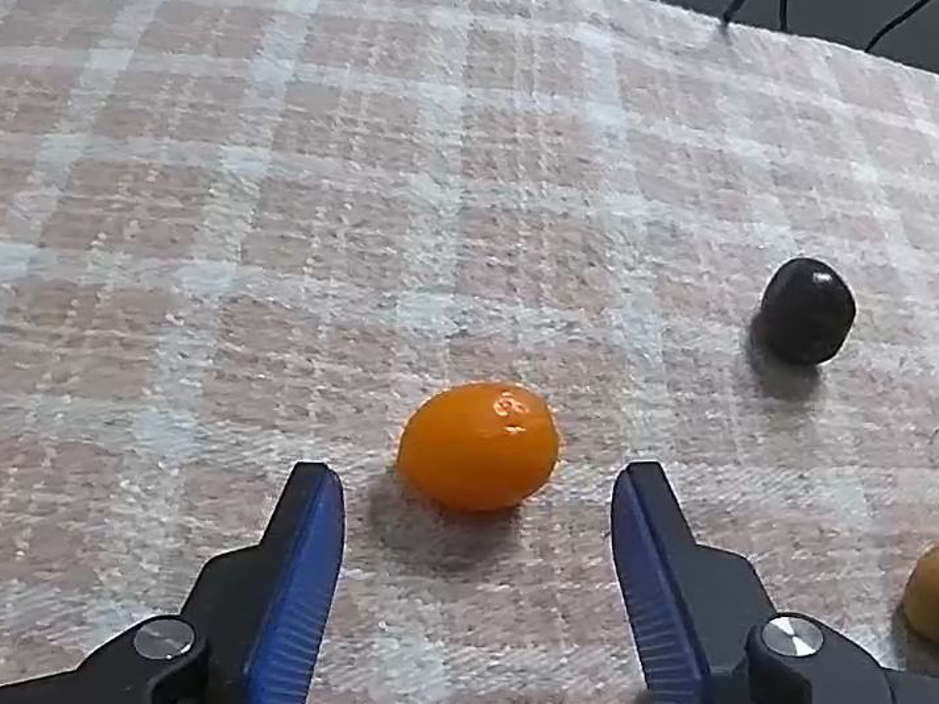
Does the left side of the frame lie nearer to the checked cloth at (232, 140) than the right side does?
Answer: Yes
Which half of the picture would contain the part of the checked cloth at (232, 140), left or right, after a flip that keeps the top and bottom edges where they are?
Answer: Right
